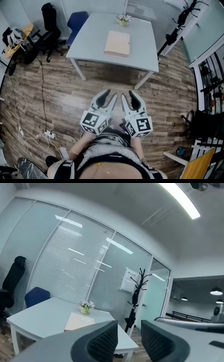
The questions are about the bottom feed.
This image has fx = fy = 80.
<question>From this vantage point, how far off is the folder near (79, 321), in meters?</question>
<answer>0.596</answer>
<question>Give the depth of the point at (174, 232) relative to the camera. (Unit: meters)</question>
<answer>1.940</answer>
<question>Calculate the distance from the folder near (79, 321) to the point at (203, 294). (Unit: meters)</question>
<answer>6.840</answer>
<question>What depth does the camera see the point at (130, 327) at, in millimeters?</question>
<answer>1097</answer>
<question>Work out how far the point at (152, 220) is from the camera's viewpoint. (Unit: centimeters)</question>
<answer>187.9</answer>
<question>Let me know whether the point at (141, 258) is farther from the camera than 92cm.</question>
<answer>Yes</answer>
